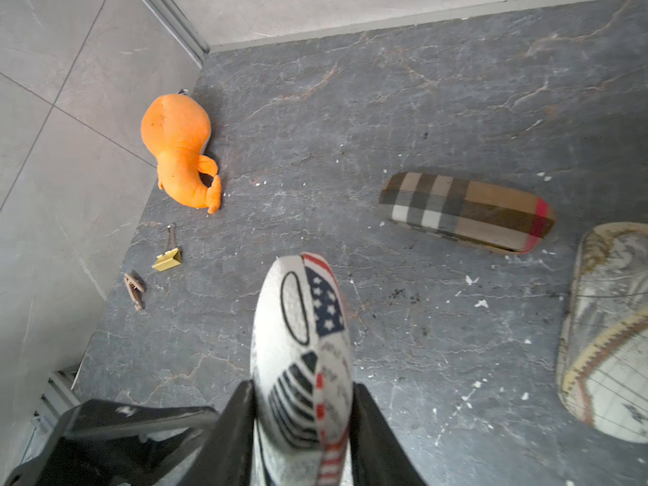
The plaid case has a width of 0.060 meters.
Looking through the camera, the plaid case is about 0.271 meters away.
